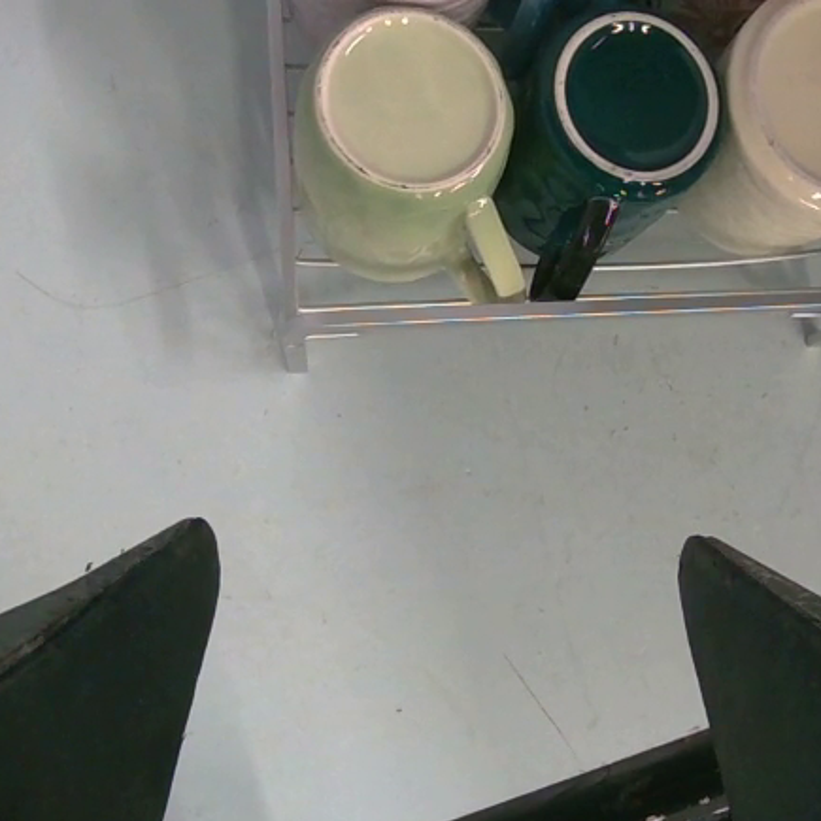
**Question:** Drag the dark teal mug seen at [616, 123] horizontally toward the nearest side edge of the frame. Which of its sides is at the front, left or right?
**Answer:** right

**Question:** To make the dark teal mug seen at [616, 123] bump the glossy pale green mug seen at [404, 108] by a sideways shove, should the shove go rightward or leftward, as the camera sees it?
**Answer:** leftward

